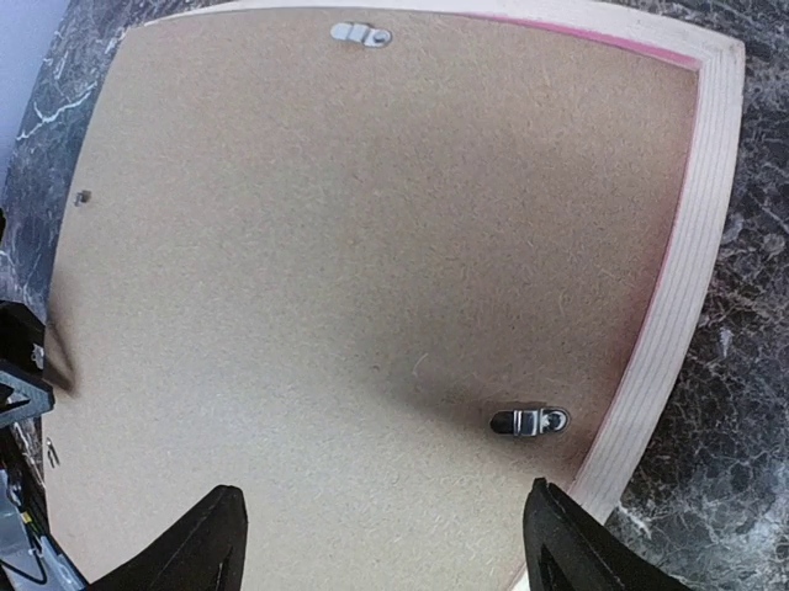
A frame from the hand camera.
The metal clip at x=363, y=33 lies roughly 16.2 cm from the fingertips.
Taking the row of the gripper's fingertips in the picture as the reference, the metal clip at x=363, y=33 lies above it.
